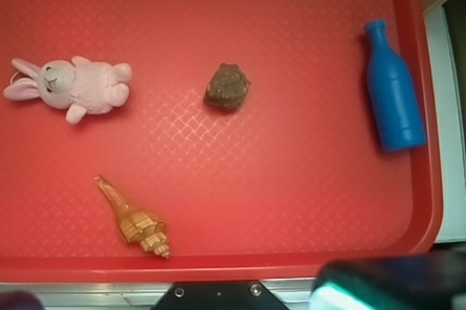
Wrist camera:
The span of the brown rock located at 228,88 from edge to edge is 30 millimeters.
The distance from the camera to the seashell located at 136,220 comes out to 259 millimeters.
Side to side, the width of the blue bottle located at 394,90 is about 35 millimeters.
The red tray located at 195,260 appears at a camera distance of 277 millimeters.
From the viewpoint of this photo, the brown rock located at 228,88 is 260 millimeters away.
